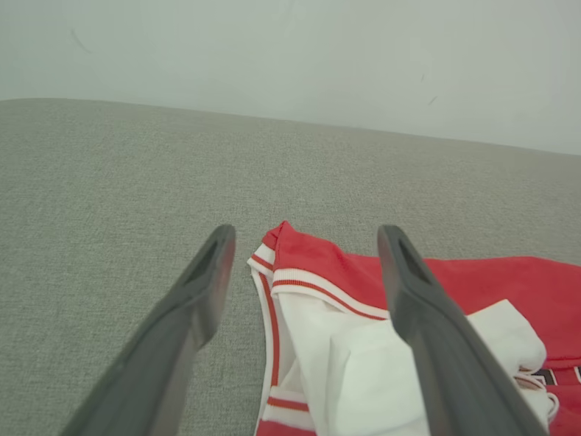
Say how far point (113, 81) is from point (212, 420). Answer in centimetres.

About 53.4 centimetres.

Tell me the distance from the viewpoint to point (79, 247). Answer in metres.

0.239 metres or so.

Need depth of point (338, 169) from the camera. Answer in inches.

It's about 13.5 inches away.

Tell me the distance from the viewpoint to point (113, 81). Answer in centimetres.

It's roughly 54.6 centimetres from the lens.

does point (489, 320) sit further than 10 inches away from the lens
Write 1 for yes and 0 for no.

0

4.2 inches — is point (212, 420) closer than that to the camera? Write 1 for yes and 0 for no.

0

